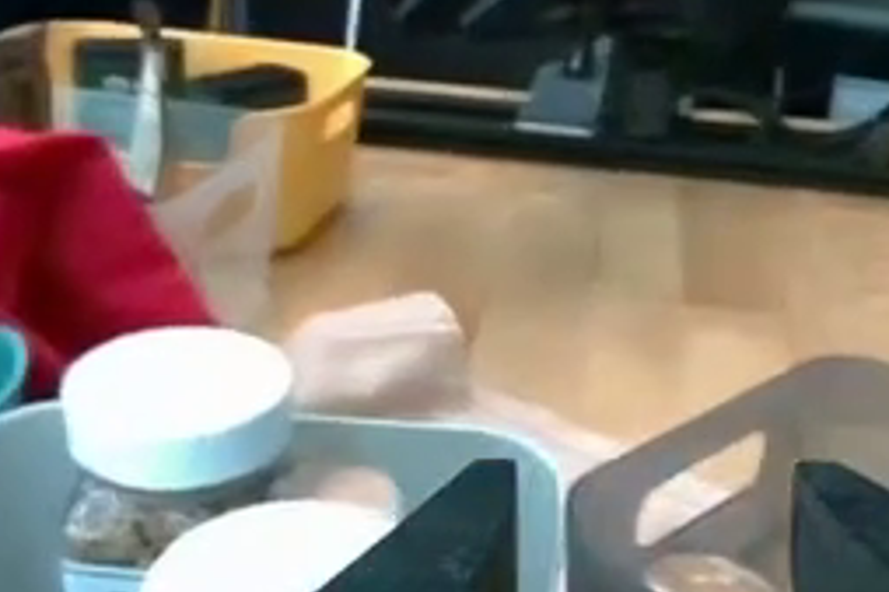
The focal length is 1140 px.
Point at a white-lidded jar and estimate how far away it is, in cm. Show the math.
Pixel: (176, 394)
Endpoints: (68, 446), (288, 446)
Span in pixels = 288 - 68 = 220 px
Physical span: about 4.2 cm
Distance = focal length * physical span / span in pixels = 1140 * 4.2 / 220 = 21.8 cm
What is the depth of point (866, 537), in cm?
8.5
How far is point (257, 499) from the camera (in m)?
0.23
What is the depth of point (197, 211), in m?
0.45
